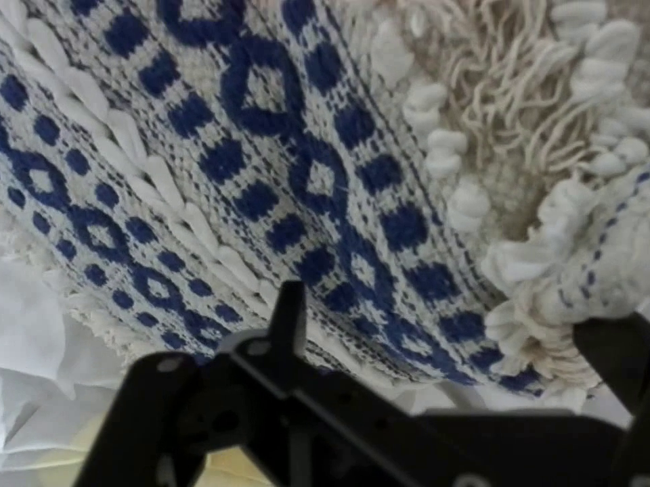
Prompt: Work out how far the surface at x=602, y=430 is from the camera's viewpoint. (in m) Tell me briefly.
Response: It's 0.091 metres away.

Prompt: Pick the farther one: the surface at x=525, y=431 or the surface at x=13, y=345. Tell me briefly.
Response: The surface at x=13, y=345, it's more distant.

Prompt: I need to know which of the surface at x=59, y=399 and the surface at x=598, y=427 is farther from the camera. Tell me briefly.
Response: The surface at x=59, y=399.

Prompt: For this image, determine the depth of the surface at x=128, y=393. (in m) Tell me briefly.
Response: I'd say 0.099 metres.

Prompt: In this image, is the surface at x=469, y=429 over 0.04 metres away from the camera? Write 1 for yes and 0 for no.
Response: 1

